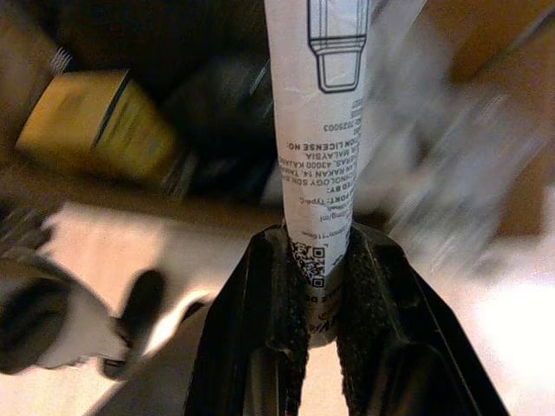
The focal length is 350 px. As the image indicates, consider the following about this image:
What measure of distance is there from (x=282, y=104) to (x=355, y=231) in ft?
0.112

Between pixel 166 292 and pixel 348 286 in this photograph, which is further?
pixel 166 292

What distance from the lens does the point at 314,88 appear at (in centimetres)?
6.0

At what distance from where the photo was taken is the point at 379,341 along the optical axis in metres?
0.064

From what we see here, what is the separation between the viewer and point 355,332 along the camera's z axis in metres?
0.074

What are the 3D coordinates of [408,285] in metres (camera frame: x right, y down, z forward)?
(0.025, 0.015, 0.067)

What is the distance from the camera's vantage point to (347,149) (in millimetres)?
64

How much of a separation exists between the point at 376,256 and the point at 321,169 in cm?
2.2

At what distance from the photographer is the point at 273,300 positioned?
6.4 cm

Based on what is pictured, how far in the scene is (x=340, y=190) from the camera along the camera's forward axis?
6.7 centimetres

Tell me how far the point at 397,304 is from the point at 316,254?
0.061 feet

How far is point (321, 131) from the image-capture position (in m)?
0.062

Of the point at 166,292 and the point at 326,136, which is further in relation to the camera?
the point at 166,292

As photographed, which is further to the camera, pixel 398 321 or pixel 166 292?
pixel 166 292

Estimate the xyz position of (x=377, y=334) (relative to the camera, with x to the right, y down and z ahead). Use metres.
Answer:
(0.018, 0.023, 0.064)

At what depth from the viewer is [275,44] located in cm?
6.0
